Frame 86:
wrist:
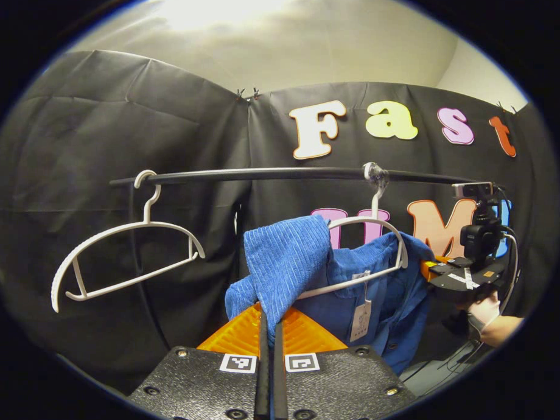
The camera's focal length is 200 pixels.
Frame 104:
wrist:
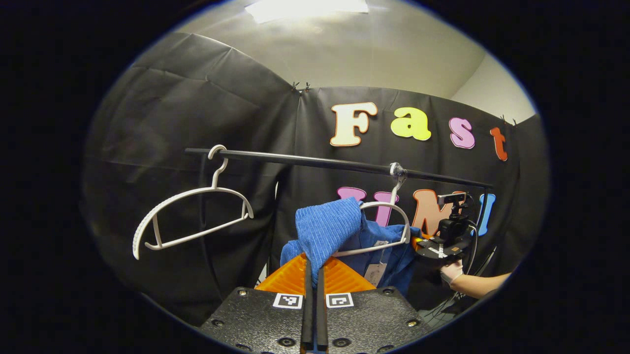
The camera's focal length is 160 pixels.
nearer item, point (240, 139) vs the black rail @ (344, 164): the black rail @ (344, 164)
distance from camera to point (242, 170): 26.4 inches
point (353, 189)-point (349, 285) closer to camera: point (349, 285)
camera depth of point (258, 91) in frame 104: 25.4 inches
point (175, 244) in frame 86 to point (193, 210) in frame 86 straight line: 6.4 inches
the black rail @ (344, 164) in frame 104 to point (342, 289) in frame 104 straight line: 8.7 inches
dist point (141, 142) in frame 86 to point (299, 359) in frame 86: 26.4 inches
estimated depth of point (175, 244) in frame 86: 23.5 inches
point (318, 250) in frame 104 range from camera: 4.8 inches
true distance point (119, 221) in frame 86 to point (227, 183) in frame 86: 19.7 inches
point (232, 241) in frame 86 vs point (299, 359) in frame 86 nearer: point (299, 359) in frame 86
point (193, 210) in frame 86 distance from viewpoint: 27.0 inches
